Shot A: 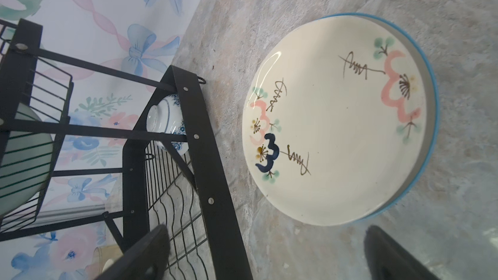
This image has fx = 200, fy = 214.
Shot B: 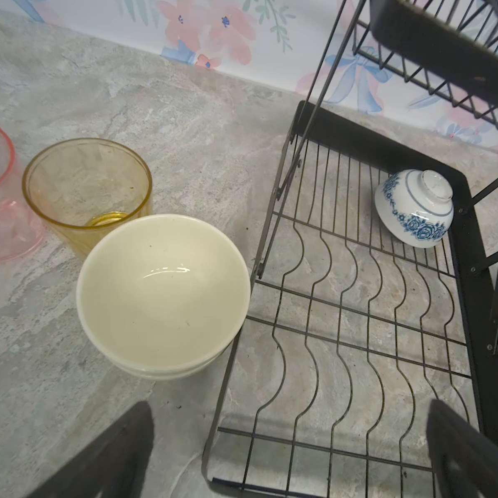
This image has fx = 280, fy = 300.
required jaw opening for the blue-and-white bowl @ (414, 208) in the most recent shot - 10.4 cm
